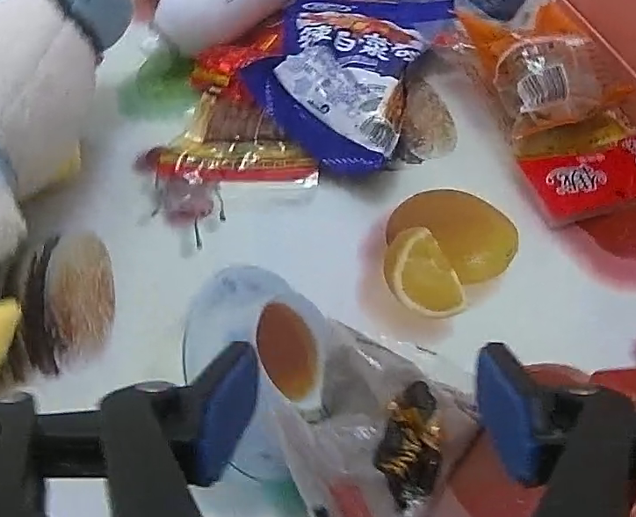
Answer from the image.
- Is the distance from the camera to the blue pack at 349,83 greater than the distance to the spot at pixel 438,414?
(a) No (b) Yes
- b
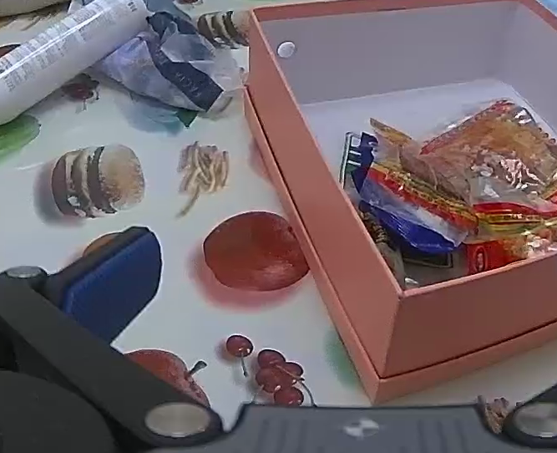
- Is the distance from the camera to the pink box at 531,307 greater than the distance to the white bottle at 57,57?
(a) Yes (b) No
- b
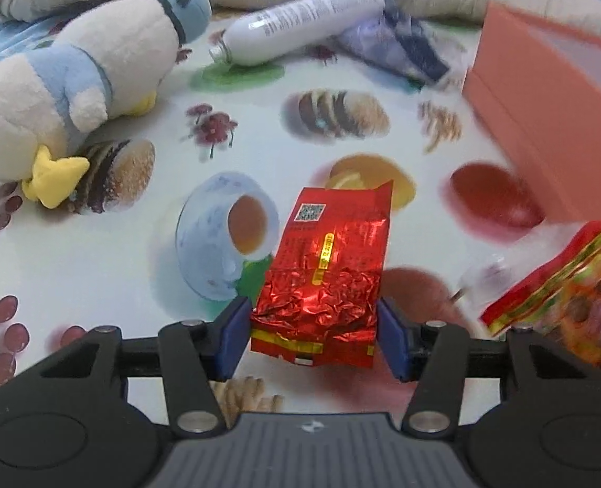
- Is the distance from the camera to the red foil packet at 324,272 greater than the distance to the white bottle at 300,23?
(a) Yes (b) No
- b
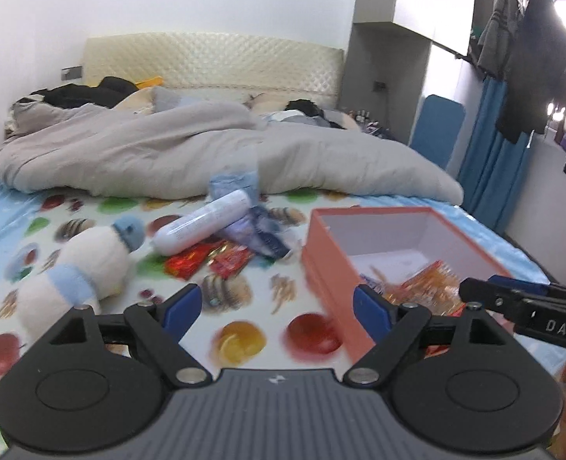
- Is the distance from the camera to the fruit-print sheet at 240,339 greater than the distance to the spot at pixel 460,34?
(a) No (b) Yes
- a
